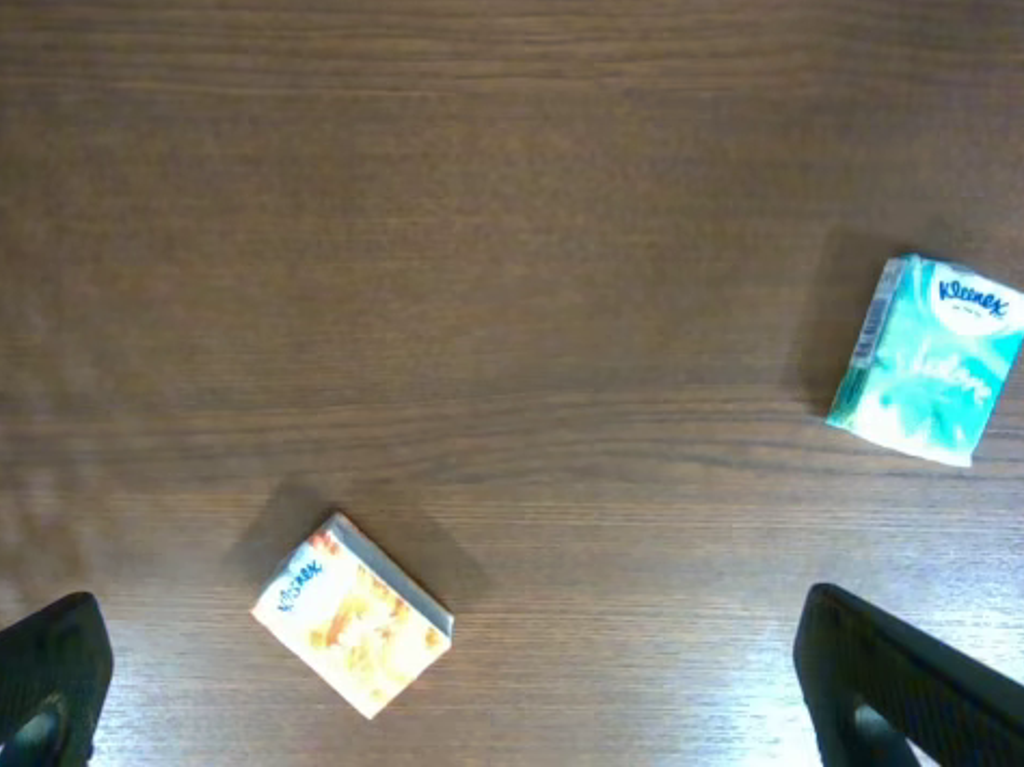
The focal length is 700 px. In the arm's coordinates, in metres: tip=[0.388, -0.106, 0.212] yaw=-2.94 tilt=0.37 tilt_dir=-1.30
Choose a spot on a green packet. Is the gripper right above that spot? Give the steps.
Green packet: at (947, 323)
Spot straight below the gripper: (468, 413)
Gap right in the image ≈ 0.190 m
Gap up in the image ≈ 0.043 m
Image right, in the arm's axes = (cos(yaw), sin(yaw)) = (cos(-2.94), sin(-2.94)) = (-0.980, -0.200)
Image up, in the arm's axes = (-sin(yaw), cos(yaw)) = (0.200, -0.980)
Move = gap right · image right + gap up · image up = 0.190 · (-0.980, -0.200) + 0.043 · (0.200, -0.980) = (-0.178, -0.080) m
Target = tip + move = (0.388, -0.106) + (-0.178, -0.080) = (0.210, -0.186) m
Distance to move = √((-0.178)² + (-0.080)²) = 0.195 m
Lined up (within 0.02 m)? 0.195 ≥ 0.02, so no
